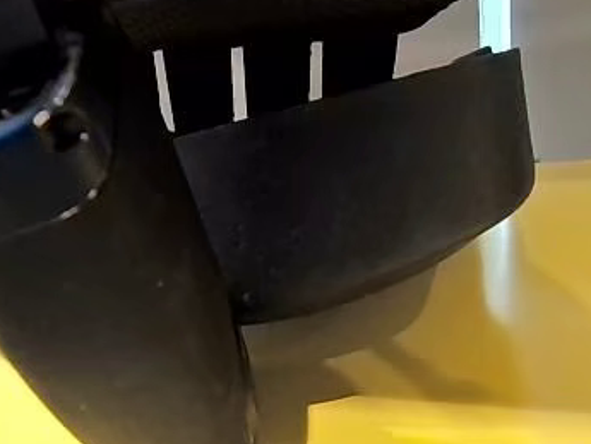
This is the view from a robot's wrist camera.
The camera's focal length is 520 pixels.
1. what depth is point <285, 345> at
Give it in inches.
6.4
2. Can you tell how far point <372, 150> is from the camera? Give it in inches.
4.0
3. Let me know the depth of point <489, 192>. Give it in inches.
4.7
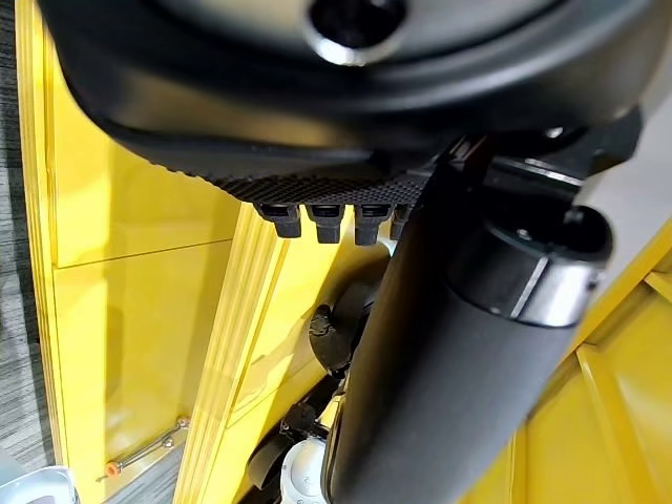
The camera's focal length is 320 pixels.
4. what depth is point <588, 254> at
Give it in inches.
1.9
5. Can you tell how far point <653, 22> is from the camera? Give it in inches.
1.4
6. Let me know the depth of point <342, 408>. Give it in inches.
3.5
